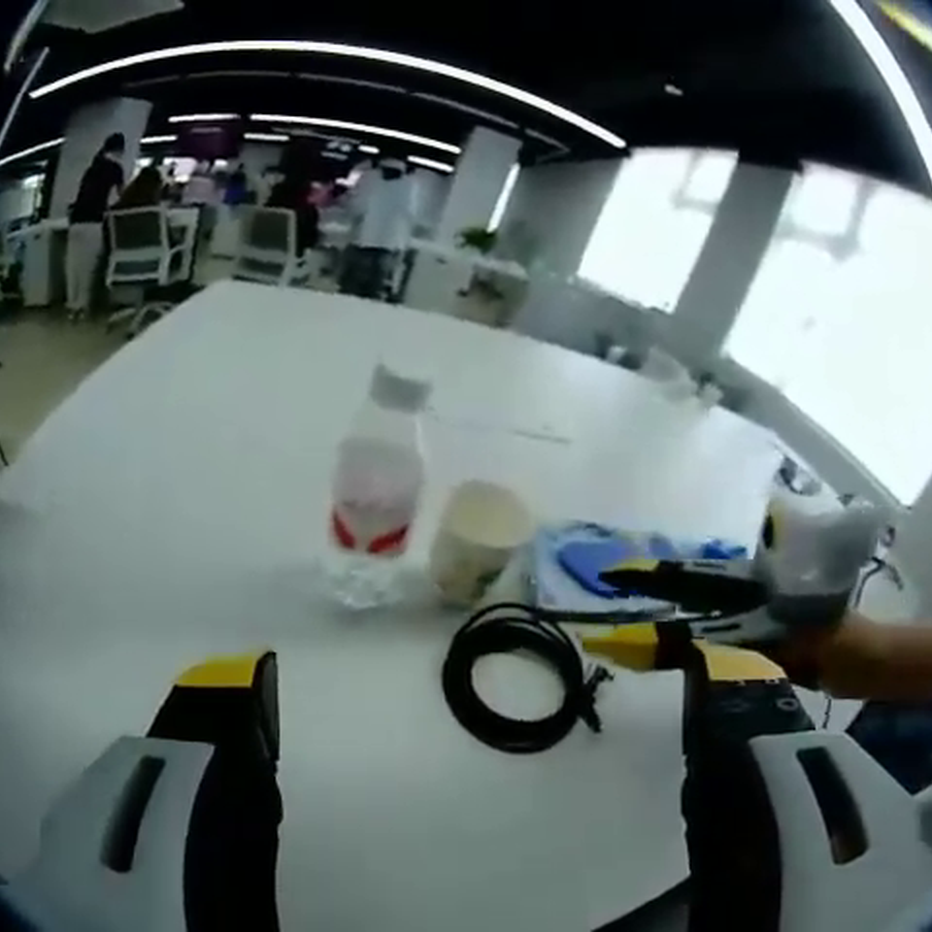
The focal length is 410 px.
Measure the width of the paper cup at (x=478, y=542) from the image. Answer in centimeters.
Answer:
5.5 cm
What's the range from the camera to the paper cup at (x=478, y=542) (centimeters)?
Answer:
26.4 cm
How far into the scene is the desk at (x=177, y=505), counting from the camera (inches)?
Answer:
11.4 in
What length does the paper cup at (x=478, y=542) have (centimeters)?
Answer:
9.2 cm
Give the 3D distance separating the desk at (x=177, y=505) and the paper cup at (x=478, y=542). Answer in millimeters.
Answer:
259 mm
